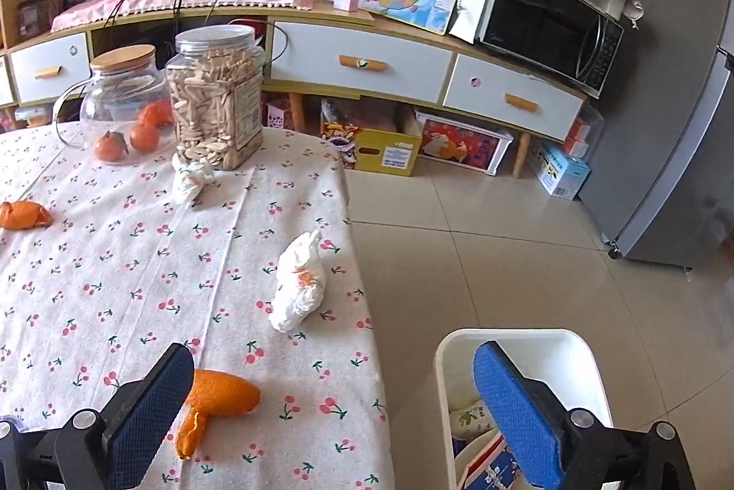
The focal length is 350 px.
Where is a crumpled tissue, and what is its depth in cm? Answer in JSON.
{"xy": [298, 285], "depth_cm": 25.2}
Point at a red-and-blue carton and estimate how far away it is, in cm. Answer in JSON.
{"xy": [488, 480], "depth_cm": 35.2}
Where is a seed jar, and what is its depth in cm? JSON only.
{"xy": [215, 98], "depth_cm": 31.5}
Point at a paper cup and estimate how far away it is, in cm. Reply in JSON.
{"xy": [469, 415], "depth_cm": 42.4}
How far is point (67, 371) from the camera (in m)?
0.190
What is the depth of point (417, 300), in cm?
68.8
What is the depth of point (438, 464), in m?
0.255
